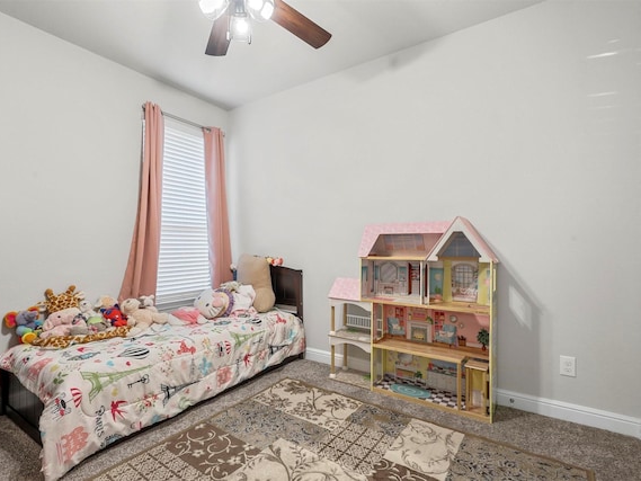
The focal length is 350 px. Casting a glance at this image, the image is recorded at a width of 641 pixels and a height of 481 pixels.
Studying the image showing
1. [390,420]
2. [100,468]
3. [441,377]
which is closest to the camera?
[100,468]

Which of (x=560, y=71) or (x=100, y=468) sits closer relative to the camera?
(x=100, y=468)

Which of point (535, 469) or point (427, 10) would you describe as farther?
point (427, 10)

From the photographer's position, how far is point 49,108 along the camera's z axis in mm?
2455

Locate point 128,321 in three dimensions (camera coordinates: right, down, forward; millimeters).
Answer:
(-1458, 617, 2592)

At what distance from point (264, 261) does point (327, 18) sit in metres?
2.06

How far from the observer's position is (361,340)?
107 inches

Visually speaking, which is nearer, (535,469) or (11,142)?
(535,469)

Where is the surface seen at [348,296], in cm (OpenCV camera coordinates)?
(22, 46, 284)

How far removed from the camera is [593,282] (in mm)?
2146

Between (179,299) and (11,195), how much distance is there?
5.08 ft

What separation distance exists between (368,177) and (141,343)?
82.8 inches

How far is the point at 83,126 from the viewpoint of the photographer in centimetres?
265

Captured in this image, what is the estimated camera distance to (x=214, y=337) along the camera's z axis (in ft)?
8.09

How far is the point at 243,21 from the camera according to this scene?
1.72 m

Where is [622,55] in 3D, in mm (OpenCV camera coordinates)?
(1730, -1061, 2069)

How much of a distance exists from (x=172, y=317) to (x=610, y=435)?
3.01 metres

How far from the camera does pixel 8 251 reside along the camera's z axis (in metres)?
2.24

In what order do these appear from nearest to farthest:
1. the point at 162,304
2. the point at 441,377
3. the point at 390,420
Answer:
1. the point at 390,420
2. the point at 441,377
3. the point at 162,304

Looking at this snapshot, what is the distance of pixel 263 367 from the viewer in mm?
2790

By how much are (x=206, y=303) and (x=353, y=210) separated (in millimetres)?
1487

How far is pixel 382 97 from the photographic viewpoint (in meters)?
2.89

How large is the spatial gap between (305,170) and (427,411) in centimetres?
221
